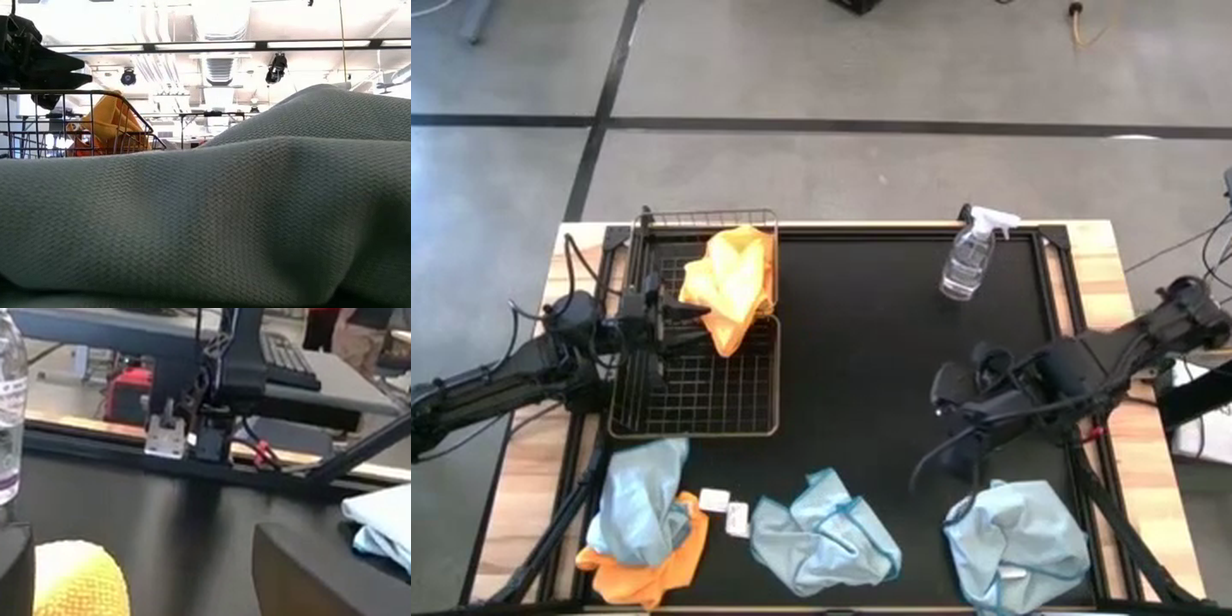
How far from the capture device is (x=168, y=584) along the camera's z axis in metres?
0.51

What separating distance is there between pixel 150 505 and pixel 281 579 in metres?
0.57

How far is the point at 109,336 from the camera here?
106.3 cm

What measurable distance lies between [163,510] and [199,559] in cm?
10.3

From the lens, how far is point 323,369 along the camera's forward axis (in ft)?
4.43

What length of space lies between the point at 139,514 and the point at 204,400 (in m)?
0.20

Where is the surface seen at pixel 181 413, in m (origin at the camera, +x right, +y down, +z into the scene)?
(-0.040, -0.074, 0.898)

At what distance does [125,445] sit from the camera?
0.80m

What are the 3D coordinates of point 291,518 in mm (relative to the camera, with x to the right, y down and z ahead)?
(94, 64, 703)

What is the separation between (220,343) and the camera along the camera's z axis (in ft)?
2.37

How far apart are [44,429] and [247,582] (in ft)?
1.34

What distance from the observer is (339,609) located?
3.14 inches

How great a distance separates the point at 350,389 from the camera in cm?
120.5

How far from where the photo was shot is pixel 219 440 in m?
0.78

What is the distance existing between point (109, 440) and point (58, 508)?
23.2cm

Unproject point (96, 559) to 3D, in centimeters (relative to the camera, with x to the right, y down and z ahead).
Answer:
(-2.8, 2.5, 14.9)

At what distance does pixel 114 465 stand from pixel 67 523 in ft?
0.61

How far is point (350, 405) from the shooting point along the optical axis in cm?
111.0
